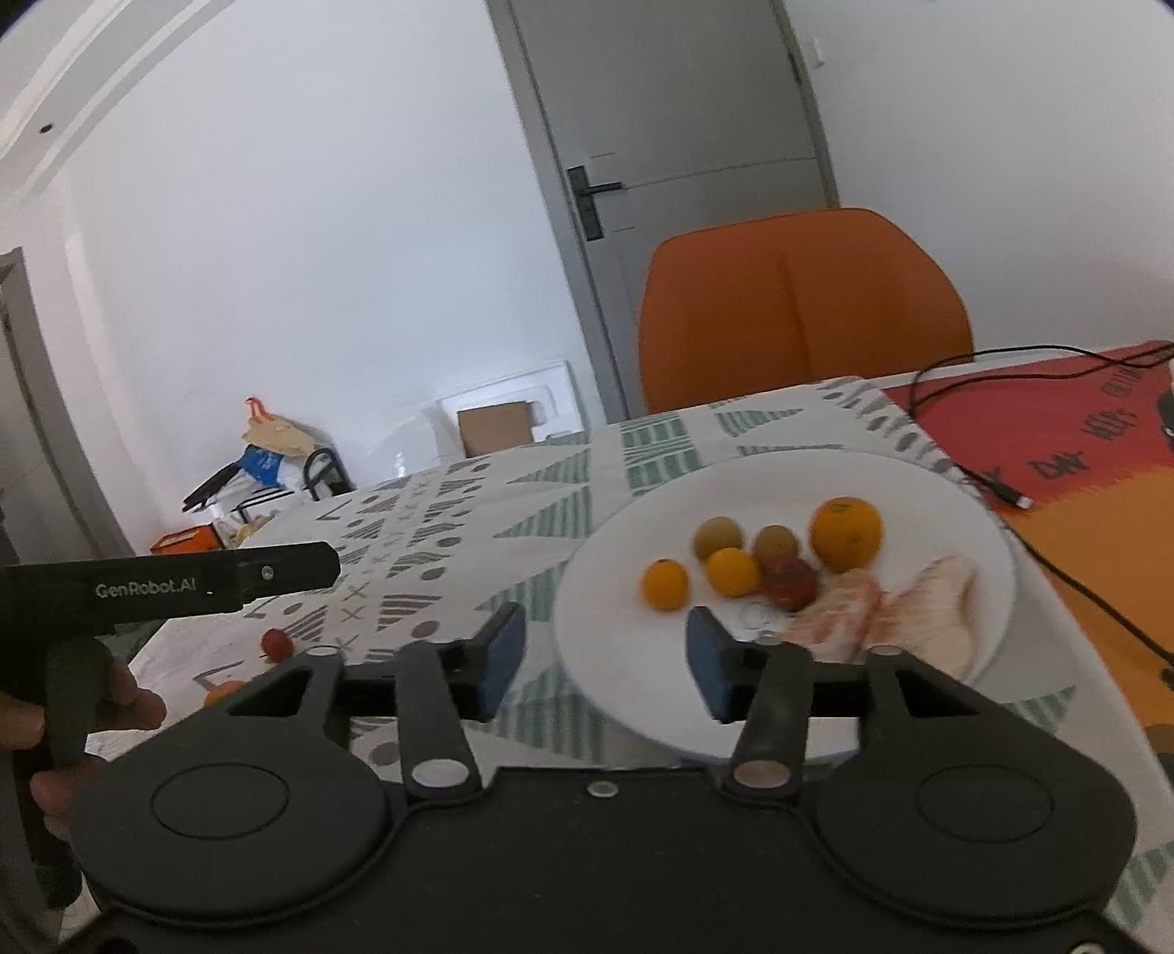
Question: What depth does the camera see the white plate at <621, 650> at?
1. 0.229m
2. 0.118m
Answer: 1

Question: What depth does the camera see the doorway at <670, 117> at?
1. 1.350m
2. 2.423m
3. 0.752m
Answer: 1

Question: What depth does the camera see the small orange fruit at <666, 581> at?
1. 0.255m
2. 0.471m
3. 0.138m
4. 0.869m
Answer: 1

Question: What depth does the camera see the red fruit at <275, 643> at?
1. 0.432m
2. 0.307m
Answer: 2

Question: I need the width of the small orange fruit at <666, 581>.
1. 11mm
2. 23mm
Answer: 2

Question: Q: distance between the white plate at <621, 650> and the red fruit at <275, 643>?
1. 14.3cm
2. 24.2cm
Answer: 2

